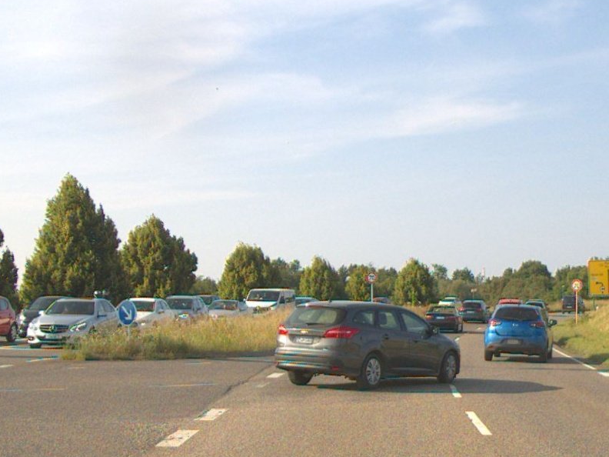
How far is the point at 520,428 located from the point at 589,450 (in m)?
2.08

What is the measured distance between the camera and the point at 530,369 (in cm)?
2884

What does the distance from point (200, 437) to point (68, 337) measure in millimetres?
22826

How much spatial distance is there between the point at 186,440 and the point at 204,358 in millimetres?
17590

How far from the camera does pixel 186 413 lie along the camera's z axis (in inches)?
664

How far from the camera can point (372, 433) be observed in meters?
14.4

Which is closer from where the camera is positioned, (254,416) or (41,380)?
(254,416)

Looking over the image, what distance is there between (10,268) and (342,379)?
52.2 m

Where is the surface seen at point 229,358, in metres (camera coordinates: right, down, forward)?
(-1.90, 3.18, 31.73)

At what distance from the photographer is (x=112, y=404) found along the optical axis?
1827 centimetres

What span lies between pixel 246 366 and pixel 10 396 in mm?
9944

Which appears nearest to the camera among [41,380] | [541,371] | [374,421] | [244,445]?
[244,445]

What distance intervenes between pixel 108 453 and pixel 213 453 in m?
1.04

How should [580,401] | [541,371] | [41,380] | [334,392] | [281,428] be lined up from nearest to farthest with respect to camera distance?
1. [281,428]
2. [580,401]
3. [334,392]
4. [41,380]
5. [541,371]

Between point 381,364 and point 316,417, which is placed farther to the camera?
point 381,364

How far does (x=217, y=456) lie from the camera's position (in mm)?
12220

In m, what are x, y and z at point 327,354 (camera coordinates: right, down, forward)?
(0.38, 2.03, 21.01)

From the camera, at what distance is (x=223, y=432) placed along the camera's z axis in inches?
568

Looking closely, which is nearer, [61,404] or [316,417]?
[316,417]

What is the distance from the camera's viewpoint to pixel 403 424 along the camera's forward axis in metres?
15.7

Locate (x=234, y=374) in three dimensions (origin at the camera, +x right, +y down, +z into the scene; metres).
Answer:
(-1.45, 2.89, 25.88)

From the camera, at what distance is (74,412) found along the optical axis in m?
16.9

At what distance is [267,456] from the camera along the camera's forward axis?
12.2 metres
